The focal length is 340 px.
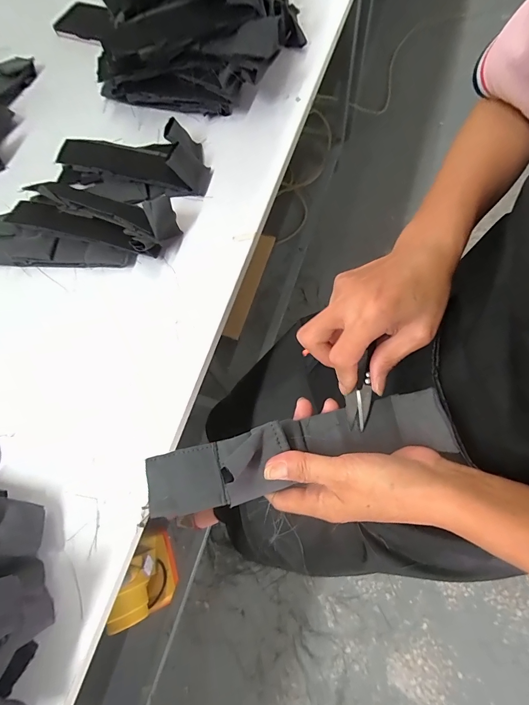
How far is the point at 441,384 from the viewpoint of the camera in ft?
1.013

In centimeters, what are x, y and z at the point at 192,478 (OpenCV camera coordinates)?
(-5.1, 9.4, 24.9)

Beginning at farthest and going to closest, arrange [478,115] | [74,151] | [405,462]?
[74,151] > [478,115] > [405,462]

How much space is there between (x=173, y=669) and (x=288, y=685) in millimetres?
321

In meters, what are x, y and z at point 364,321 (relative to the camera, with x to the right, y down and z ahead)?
(0.066, -0.019, 0.220)

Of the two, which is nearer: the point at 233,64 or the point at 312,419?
the point at 312,419

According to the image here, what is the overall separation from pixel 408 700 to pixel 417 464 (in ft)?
3.511

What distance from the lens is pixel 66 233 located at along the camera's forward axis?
0.442m

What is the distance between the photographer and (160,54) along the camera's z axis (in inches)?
18.63

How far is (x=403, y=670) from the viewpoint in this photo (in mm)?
845

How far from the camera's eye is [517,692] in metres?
0.816

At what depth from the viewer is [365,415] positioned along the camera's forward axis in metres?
0.255

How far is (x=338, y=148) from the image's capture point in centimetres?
135.7

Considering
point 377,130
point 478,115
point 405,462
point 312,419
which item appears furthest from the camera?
point 377,130

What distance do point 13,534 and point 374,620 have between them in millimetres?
1027

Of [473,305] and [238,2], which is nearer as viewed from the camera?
[473,305]

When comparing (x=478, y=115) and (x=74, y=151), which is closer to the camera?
(x=478, y=115)

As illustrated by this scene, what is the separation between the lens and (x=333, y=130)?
52.48 inches

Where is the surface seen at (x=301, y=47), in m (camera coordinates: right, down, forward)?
(0.060, -0.461, 0.547)

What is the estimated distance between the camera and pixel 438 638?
87.7 centimetres

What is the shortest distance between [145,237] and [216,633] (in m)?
1.090

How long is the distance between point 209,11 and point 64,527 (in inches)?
23.97

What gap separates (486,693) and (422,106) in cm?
202.9
